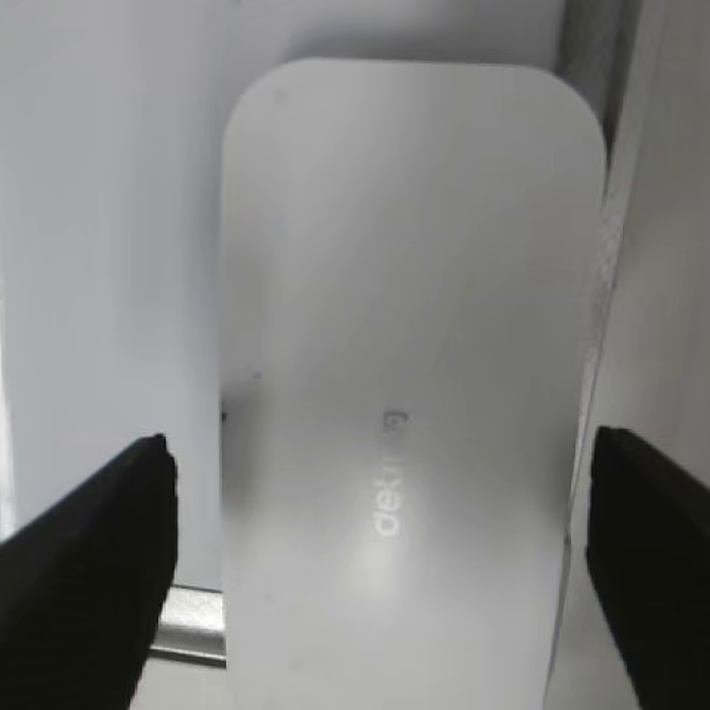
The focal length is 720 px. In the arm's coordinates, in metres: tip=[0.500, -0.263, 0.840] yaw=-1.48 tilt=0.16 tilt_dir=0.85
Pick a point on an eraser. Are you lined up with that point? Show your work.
Eraser: pixel (407, 401)
Where the gripper would land: (380, 474)
Offset right in the picture: about 0.004 m
Offset up in the picture: about 0.013 m
Picture right, in the arm's axes = (cos(yaw), sin(yaw)) = (cos(-1.48), sin(-1.48)) = (0.091, -0.996)
Picture up, in the arm's axes = (-sin(yaw), cos(yaw)) = (0.996, 0.091)
Move = offset right * picture right + offset up * picture up = 0.004 * (0.091, -0.996) + 0.013 * (0.996, 0.091) = (0.013, -0.003) m
New position = tip + move = (0.500, -0.263) + (0.013, -0.003) = (0.513, -0.266) m
Length of the move = sqrt(0.013^2 + (-0.003)^2) = 0.013 m
Lined up (within 0.02 m)? 0.013 < 0.02, so yes
